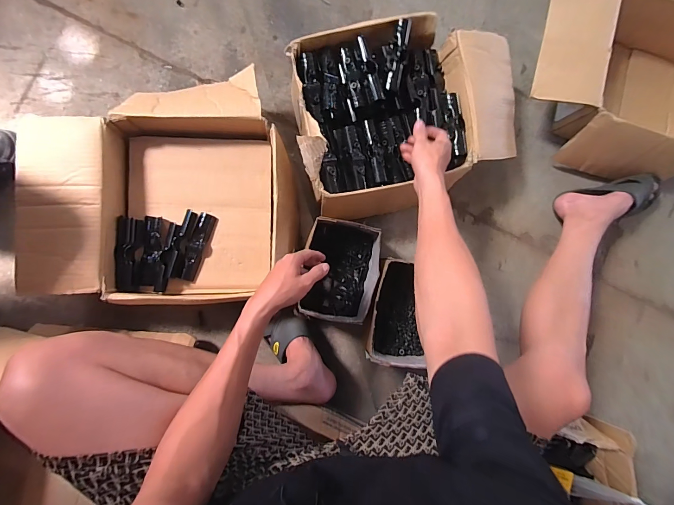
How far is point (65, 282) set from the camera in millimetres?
544

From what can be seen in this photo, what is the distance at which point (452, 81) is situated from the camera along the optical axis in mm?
688

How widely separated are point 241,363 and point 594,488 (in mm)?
786

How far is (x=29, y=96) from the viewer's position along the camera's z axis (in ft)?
2.24

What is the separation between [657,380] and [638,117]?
674 mm

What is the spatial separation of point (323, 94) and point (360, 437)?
609 millimetres

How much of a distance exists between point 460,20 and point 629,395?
101.4 cm

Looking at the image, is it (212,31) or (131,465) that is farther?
(212,31)

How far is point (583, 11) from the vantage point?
674 millimetres

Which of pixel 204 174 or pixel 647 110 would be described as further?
pixel 647 110

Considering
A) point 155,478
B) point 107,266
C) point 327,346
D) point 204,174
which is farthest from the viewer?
point 327,346

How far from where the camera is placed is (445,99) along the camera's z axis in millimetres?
686

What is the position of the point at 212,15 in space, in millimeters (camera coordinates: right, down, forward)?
(-276, -527, 733)

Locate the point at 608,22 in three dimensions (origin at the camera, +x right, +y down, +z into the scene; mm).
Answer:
(551, -467, 670)

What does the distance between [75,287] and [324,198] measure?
0.44 meters

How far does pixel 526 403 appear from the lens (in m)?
0.54

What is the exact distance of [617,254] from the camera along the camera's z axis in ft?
2.70

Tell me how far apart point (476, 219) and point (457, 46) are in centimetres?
36.8

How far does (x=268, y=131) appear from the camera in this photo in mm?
618

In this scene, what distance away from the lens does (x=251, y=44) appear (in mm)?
740

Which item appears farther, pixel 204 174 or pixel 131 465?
pixel 204 174

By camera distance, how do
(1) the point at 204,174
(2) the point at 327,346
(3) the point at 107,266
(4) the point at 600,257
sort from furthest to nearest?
(4) the point at 600,257
(2) the point at 327,346
(1) the point at 204,174
(3) the point at 107,266

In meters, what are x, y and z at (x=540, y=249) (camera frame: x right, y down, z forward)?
(0.488, -0.007, 0.790)
